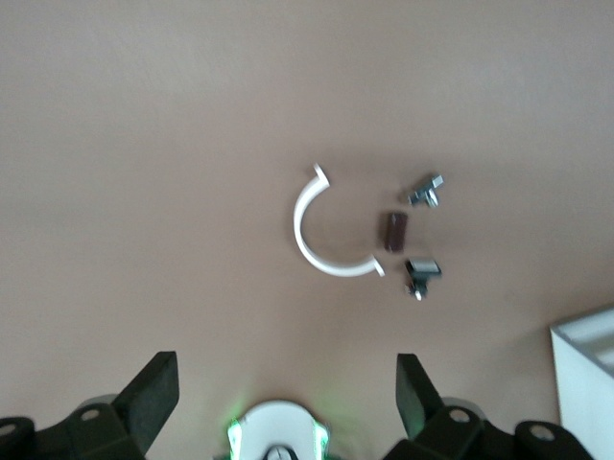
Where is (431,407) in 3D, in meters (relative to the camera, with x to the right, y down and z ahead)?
(0.037, 0.054, 0.114)

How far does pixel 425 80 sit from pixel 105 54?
0.43 metres

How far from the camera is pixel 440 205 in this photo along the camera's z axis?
588mm

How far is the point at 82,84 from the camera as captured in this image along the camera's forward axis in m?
0.49

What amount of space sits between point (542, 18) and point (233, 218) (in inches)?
20.41

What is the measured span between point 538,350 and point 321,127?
1.923ft

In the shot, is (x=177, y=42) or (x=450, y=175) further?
(x=450, y=175)

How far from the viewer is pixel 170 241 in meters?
0.57

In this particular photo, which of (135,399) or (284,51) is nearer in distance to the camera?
(135,399)

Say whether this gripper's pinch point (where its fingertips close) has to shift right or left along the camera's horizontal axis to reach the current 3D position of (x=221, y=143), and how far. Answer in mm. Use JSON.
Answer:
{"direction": "left", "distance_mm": 117}

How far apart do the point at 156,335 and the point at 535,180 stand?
672 mm

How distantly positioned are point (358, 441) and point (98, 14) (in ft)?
2.74

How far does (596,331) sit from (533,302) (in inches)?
4.79

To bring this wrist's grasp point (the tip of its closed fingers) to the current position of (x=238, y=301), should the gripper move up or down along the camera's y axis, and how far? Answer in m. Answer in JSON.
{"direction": "down", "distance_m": 0.050}

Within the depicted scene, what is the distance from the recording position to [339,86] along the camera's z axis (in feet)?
1.70

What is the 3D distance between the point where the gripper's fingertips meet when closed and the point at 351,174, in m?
0.43

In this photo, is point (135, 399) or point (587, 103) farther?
point (587, 103)

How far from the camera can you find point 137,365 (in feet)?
2.12

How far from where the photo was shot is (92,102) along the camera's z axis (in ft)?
1.64

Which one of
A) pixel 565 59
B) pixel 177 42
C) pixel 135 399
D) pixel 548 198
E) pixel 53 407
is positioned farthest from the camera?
pixel 53 407

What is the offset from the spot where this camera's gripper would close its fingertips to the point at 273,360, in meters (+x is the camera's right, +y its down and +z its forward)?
(-0.054, 0.165, 0.500)

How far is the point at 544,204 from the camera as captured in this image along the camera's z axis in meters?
0.60

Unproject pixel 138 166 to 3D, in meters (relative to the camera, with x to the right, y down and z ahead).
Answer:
(-0.247, -0.098, 0.534)

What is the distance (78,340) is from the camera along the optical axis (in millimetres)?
623

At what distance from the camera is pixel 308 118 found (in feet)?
1.73

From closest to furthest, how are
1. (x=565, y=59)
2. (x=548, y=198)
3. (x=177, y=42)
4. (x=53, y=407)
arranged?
(x=177, y=42) < (x=565, y=59) < (x=548, y=198) < (x=53, y=407)

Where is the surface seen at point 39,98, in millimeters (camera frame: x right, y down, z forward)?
(-362, -182, 494)
